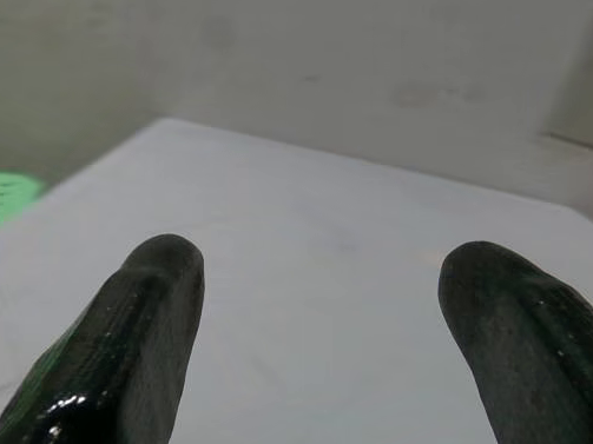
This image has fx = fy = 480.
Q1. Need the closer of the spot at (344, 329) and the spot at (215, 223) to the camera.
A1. spot at (344, 329)

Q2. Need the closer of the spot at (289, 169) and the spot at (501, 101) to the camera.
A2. spot at (289, 169)

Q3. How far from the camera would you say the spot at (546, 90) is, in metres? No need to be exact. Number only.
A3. 0.89

